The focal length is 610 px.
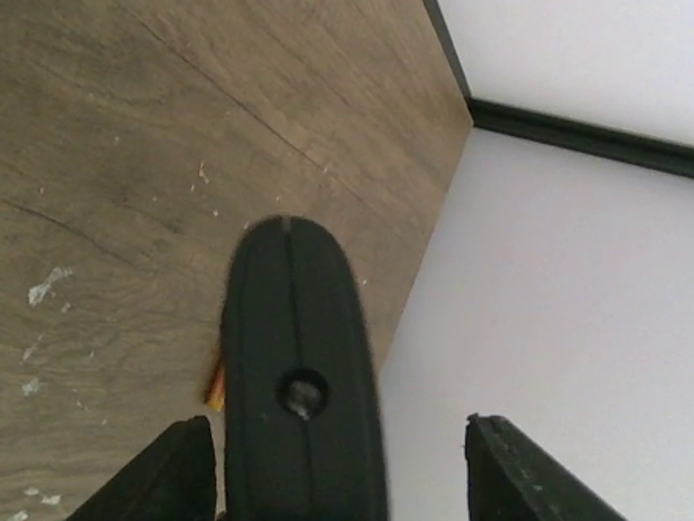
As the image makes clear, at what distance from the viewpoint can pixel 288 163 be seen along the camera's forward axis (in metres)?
0.381

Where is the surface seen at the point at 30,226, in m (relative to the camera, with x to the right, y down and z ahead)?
(-0.123, -0.013, 0.230)

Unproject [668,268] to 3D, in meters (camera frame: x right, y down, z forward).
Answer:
(0.351, 0.008, 0.665)

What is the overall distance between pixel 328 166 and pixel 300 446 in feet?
1.242

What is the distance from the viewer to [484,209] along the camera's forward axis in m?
0.743

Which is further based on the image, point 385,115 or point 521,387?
point 521,387

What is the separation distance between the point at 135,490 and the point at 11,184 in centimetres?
18.5

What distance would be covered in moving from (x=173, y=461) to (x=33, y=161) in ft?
0.603

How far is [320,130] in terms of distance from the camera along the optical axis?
0.404m

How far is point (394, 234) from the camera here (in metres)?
0.597

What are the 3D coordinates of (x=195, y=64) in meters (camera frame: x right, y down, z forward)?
(-0.072, -0.093, 0.280)

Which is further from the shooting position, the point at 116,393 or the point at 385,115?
the point at 385,115

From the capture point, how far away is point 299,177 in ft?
1.307

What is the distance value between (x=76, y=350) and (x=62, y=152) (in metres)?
0.094

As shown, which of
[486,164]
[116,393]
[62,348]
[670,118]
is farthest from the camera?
[486,164]

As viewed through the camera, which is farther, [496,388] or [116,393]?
[496,388]

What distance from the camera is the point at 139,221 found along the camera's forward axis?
282 millimetres

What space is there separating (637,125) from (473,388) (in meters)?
0.347

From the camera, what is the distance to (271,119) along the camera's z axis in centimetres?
35.0

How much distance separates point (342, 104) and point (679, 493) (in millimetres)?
524

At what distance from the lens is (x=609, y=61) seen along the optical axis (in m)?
0.557

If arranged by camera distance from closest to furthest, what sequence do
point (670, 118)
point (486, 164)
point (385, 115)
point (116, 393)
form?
point (116, 393) < point (385, 115) < point (670, 118) < point (486, 164)

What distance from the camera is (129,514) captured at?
0.066 m
